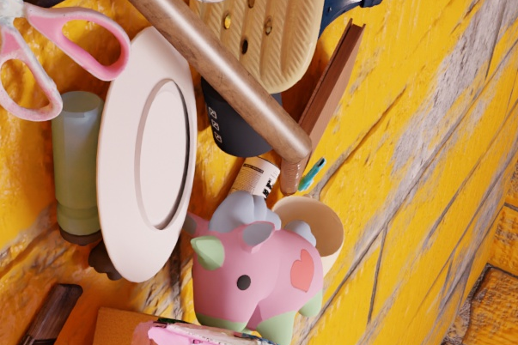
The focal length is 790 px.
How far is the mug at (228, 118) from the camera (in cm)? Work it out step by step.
Opposite edges: (201, 79), (271, 150)
Actual size parallel to the image plane ≈ 9.6 cm
Size in the image = √((271 − 201)² + (150 − 79)²) = 100 px
Depth = focal length × actual size / size in the image = 790 × 9.6 / 100 = 75.8 cm
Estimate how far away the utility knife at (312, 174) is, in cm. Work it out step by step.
Opposite edges: (324, 158), (298, 192)
Actual size parallel to the image plane ≈ 5.6 cm
Size in the image = √((324 − 298)² + (192 − 158)²) = 43 px
Depth = focal length × actual size / size in the image = 790 × 5.6 / 43 = 102.9 cm
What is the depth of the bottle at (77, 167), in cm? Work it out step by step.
Opposite edges: (79, 90), (75, 244)
Actual size parallel to the image plane ≈ 11.6 cm
Size in the image = √((79 − 75)² + (244 − 90)²) = 154 px
Depth = focal length × actual size / size in the image = 790 × 11.6 / 154 = 59.5 cm
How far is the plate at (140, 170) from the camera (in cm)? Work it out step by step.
Opposite edges: (152, 27), (137, 283)
Actual size parallel to the image plane ≈ 21.0 cm
Size in the image = √((152 − 137)² + (283 − 27)²) = 256 px
Depth = focal length × actual size / size in the image = 790 × 21.0 / 256 = 64.8 cm
